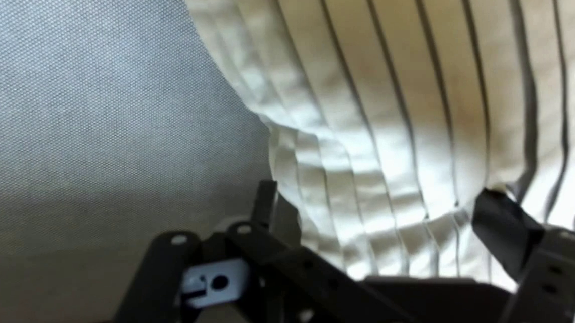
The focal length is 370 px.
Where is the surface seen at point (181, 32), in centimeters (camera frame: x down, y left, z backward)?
(-7.6, 6.2, -22.0)

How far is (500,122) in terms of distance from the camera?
14.1 cm

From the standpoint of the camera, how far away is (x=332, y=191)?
163 mm

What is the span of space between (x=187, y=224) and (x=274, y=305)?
20.0 centimetres

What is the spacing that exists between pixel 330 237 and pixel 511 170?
81 mm

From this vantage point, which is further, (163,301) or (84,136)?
(84,136)

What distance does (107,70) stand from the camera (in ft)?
0.703

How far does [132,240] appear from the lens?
10.72 inches

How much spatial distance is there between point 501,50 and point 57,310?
323 mm

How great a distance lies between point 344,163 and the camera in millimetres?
159

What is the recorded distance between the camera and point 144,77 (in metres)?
0.224

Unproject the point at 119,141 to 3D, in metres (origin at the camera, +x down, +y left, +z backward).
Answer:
(-0.013, 0.105, -0.235)

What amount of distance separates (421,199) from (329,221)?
1.64 inches

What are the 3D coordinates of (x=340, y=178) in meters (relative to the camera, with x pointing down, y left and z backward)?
(0.007, -0.023, -0.161)

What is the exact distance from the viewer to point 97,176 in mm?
241

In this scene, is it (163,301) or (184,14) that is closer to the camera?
(163,301)

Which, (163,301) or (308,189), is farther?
(308,189)

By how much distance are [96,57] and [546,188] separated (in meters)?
0.232

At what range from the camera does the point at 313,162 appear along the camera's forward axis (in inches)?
6.49

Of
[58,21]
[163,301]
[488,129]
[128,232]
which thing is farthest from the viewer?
[128,232]

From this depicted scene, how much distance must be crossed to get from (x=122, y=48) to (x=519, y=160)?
0.208 m

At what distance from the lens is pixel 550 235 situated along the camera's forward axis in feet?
0.370

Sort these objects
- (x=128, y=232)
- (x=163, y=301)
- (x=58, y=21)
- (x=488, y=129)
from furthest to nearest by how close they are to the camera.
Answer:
(x=128, y=232)
(x=58, y=21)
(x=488, y=129)
(x=163, y=301)
